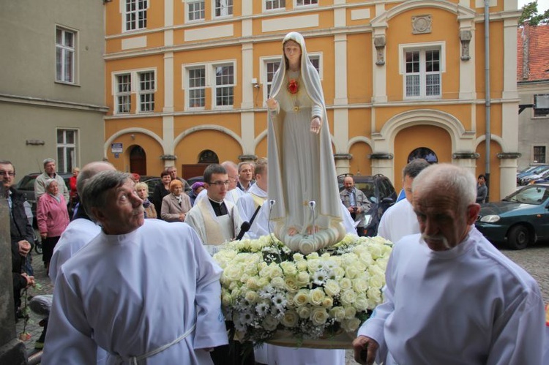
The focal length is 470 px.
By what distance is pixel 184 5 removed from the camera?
67.9 feet

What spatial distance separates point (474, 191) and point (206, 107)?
1926cm

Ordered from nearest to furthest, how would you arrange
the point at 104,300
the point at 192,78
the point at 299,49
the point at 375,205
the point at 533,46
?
the point at 104,300 → the point at 299,49 → the point at 375,205 → the point at 192,78 → the point at 533,46

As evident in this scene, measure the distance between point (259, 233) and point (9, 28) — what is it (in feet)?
59.7

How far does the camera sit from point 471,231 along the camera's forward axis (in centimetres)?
192

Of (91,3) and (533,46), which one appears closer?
(91,3)

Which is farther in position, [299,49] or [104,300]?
[299,49]

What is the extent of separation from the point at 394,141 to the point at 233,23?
8.36 meters

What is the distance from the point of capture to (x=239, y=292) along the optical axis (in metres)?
2.83

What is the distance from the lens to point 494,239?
10867 millimetres

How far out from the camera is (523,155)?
3597 centimetres

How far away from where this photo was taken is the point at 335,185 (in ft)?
11.8

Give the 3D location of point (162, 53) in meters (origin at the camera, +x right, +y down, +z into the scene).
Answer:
(-5.05, -5.83, 21.02)

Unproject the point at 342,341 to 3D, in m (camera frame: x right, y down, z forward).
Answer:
(0.42, 0.98, 2.87)

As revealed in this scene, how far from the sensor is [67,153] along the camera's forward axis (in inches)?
829

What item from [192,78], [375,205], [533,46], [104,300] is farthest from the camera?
[533,46]

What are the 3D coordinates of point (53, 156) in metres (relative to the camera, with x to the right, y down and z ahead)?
(-9.43, -1.13, 19.97)

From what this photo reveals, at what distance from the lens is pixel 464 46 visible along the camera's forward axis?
16.6 m

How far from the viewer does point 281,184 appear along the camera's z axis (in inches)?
146

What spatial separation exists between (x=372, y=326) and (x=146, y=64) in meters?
21.2

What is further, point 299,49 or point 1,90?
point 1,90

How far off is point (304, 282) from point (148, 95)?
20643 mm

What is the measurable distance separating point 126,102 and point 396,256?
2208 cm
